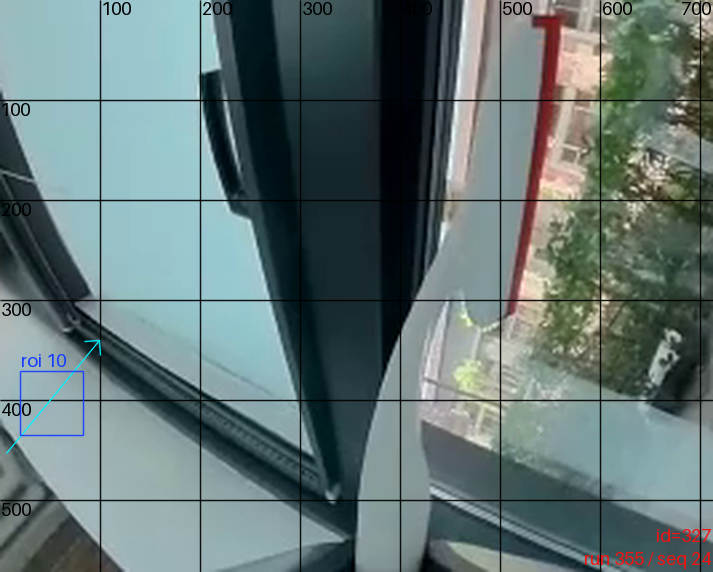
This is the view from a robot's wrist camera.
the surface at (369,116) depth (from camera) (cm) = 21.0
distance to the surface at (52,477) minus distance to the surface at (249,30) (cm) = 43.8
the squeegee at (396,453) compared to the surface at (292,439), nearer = squeegee at (396,453)
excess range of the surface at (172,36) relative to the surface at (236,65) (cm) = 11.4
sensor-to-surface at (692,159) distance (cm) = 19.9
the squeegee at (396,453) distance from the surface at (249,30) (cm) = 22.3
